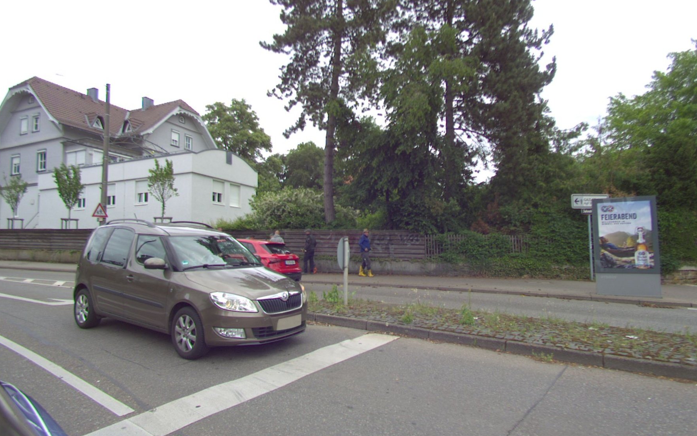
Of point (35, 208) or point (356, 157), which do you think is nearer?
point (356, 157)

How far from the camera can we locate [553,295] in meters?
10.5

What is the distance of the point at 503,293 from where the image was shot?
11096 millimetres

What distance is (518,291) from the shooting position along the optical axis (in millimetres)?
11136

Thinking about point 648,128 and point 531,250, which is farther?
point 648,128

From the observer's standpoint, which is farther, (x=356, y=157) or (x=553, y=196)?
(x=356, y=157)

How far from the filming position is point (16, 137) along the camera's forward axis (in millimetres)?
34704

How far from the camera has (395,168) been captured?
48.3 ft

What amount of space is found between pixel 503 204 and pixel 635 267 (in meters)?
6.41

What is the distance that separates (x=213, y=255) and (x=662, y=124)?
2547cm

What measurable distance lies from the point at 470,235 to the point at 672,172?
8.08 metres

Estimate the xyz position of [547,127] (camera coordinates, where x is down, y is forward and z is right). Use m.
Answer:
(-3.54, 15.77, 8.00)

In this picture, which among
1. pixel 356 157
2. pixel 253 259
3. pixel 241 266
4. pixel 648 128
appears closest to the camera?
pixel 241 266

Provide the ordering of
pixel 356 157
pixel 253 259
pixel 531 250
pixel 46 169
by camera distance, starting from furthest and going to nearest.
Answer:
pixel 46 169
pixel 356 157
pixel 531 250
pixel 253 259

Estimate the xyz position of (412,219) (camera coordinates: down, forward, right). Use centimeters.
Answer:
(6, 1552, 253)

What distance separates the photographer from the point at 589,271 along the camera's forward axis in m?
14.8

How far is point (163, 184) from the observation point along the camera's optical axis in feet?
84.3

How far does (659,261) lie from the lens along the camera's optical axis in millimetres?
9875

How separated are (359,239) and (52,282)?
410 inches

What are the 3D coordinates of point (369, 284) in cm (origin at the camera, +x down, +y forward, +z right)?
(211, 1288, 70)

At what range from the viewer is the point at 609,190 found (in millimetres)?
15432

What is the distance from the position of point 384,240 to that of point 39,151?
3353cm

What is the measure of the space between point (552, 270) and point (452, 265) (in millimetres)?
3760
